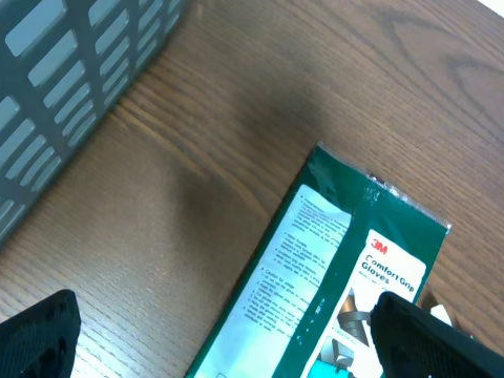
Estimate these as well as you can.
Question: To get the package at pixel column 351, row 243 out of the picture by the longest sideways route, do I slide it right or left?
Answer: left

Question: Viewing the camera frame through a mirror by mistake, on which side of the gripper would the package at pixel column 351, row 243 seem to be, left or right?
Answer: left

